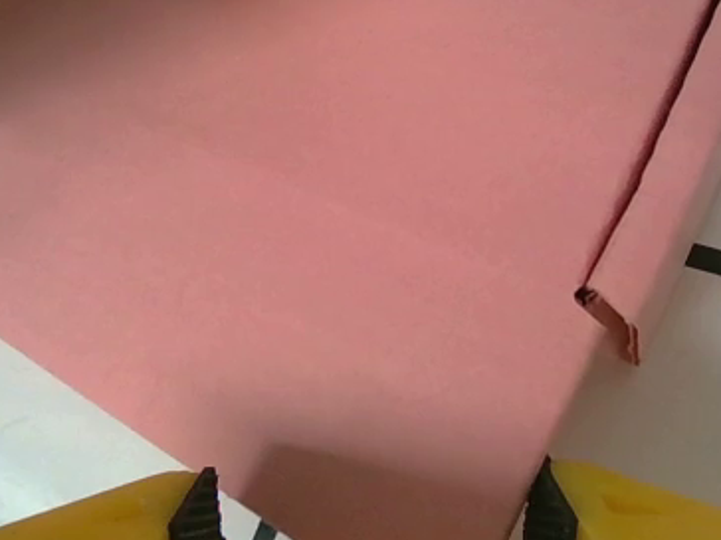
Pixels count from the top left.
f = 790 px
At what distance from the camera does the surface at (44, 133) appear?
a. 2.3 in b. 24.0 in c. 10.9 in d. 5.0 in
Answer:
d
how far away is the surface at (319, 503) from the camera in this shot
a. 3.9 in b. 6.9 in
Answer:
a
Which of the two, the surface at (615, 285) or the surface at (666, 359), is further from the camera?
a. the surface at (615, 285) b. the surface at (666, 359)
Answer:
b
